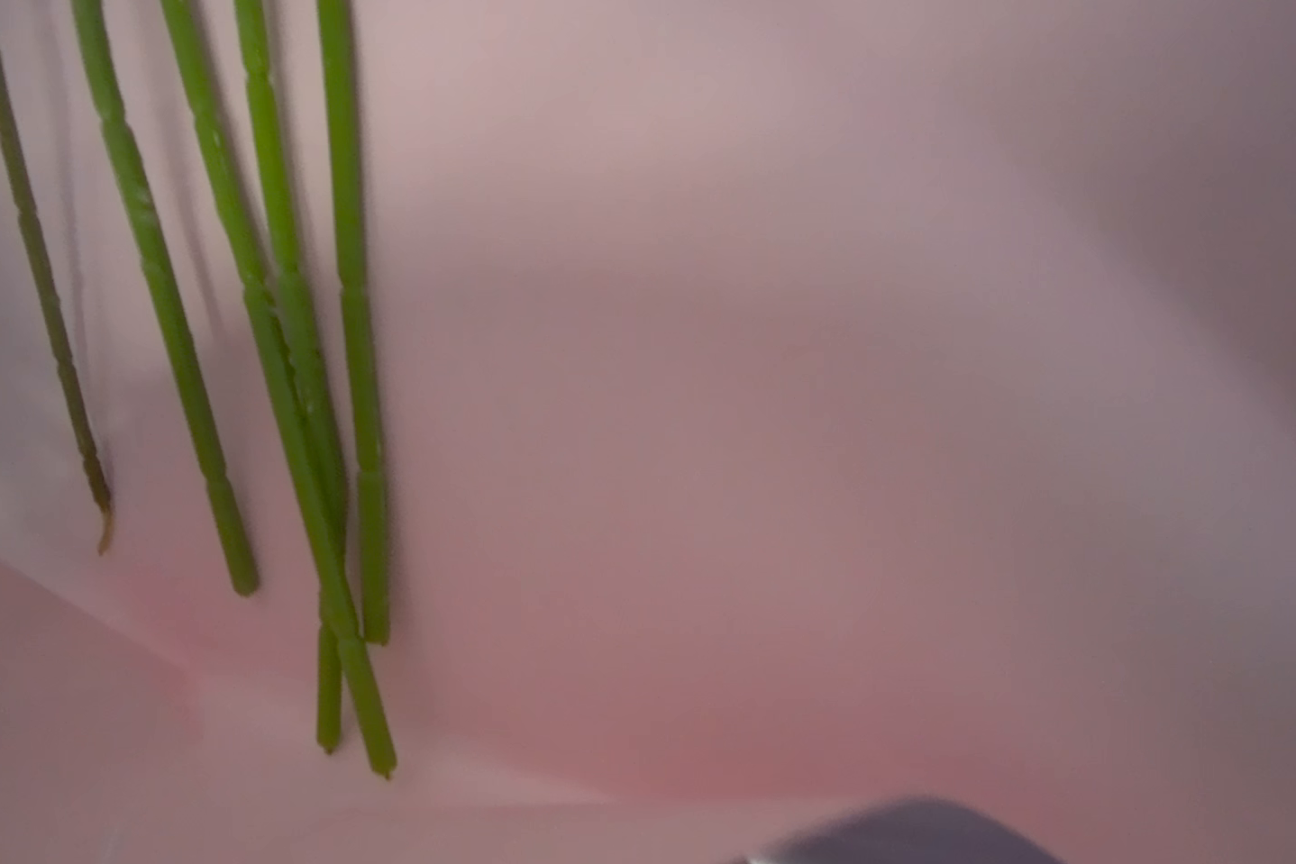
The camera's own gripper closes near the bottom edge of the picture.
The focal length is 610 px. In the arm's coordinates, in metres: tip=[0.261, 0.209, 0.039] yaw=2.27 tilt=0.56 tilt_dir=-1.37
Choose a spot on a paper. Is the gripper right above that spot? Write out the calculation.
Paper: pixel (923, 314)
Going straight down, the gripper lands at: (650, 754)
Offset right in the picture ~ 0.039 m
Offset up in the picture ~ 0.074 m
Picture right, in the arm's axes = (cos(yaw), sin(yaw)) = (cos(2.27), sin(2.27)) = (-0.644, 0.765)
Picture up, in the arm's axes = (-sin(yaw), cos(yaw)) = (-0.765, -0.644)
Move = offset right * picture right + offset up * picture up = 0.039 * (-0.644, 0.765) + 0.074 * (-0.765, -0.644) = (-0.082, -0.018) m
Goal = tip + move = (0.261, 0.209) + (-0.082, -0.018) = (0.179, 0.191) m
Distance to move = sqrt((-0.082)**2 + (-0.018)**2) = 0.084 m
Lined up (within 0.02 m)? 0.084 >= 0.02, so no
